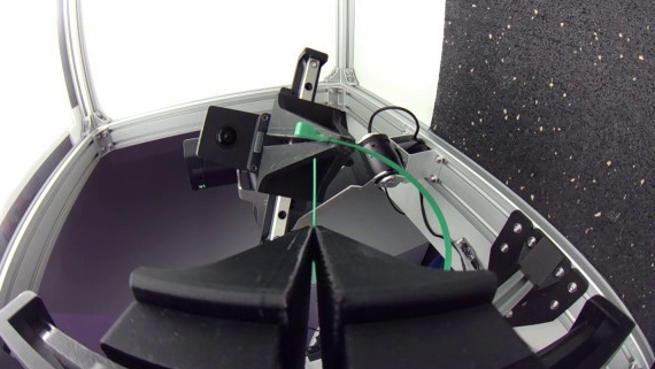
How far into the scene is the spot at <171, 29>, counting from the camera? I need it in cm.
Around 48.3 cm
closest to cam between the spot at <155, 86> and the spot at <439, 112>?
The spot at <439, 112>
Checking: how far is the spot at <308, 109> from my camera right now? I need it in cm.
Around 17.8 cm
Which lies at the greater depth: the spot at <153, 89> or the spot at <217, 256>?
The spot at <217, 256>
